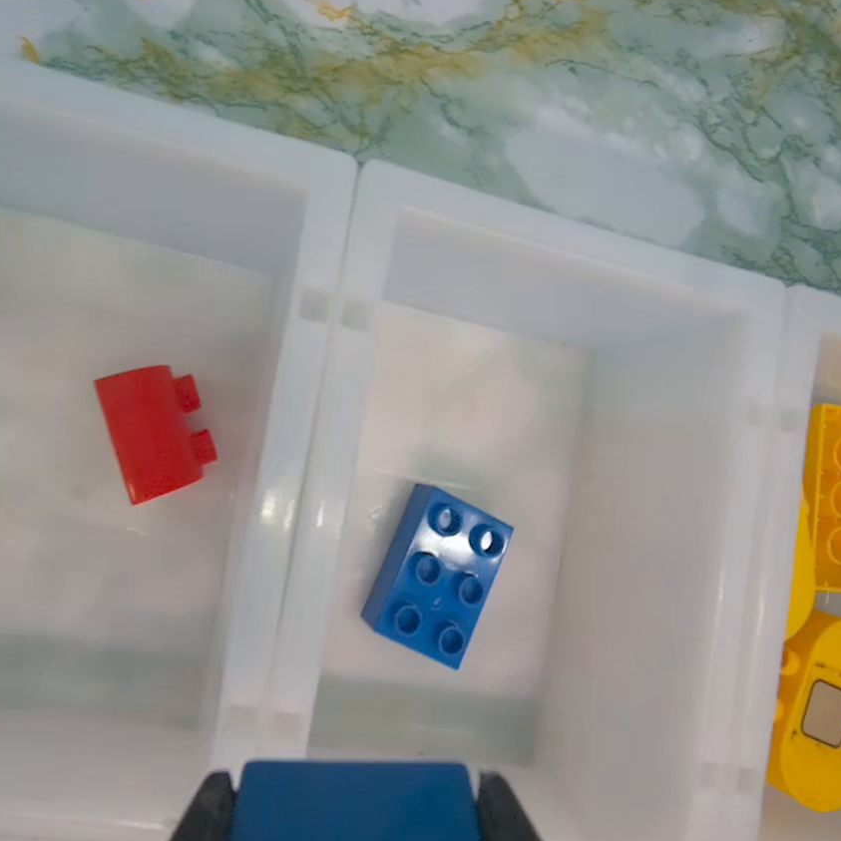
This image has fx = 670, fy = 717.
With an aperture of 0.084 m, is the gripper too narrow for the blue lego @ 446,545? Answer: No.
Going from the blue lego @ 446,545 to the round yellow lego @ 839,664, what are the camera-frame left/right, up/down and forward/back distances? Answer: 0.139 m to the right / 0.042 m down / 0.015 m forward.
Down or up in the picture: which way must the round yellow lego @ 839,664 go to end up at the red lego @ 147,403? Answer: Up.
